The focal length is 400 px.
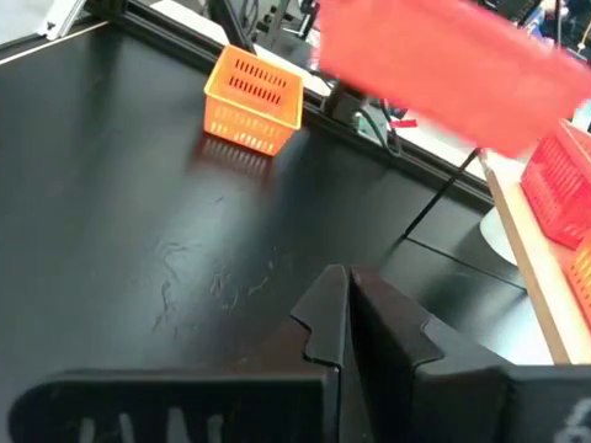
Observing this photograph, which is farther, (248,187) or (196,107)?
(196,107)

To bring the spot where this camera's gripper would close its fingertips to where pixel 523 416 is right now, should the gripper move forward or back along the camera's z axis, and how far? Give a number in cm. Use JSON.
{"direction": "back", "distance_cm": 7.3}

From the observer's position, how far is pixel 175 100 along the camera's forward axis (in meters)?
0.507

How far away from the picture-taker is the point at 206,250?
1.187 feet

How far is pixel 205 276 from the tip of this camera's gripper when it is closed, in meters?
0.253

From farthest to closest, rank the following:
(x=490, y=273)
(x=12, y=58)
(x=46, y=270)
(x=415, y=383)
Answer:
1. (x=490, y=273)
2. (x=12, y=58)
3. (x=46, y=270)
4. (x=415, y=383)

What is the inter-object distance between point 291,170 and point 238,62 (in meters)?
0.180

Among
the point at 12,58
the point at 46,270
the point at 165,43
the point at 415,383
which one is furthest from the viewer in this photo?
the point at 165,43

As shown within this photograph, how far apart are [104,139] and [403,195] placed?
379 millimetres

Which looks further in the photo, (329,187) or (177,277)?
(329,187)

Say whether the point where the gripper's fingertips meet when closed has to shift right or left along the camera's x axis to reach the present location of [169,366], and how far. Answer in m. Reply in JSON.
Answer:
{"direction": "left", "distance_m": 0.103}

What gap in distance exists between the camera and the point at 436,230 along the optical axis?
531 millimetres

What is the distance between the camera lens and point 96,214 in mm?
343

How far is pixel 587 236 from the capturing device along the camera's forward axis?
0.863 feet

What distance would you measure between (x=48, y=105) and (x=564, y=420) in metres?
0.483

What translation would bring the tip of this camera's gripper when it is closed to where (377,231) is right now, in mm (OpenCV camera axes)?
(82, -6, 370)

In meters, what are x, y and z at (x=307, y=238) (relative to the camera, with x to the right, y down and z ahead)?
(0.013, 0.017, 0.424)

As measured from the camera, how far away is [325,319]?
74 millimetres

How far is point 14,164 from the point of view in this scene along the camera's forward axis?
346 millimetres

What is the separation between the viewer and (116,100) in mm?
460

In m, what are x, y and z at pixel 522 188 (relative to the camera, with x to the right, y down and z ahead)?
(0.210, -0.030, 0.359)

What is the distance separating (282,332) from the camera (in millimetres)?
69

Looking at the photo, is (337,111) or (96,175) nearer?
(96,175)

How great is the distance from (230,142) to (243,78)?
5.03 inches

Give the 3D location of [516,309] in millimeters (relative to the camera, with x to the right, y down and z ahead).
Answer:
(271, 108, 476)

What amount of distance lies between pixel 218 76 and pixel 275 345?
0.500 m

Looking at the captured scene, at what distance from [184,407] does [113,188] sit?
37.1 cm
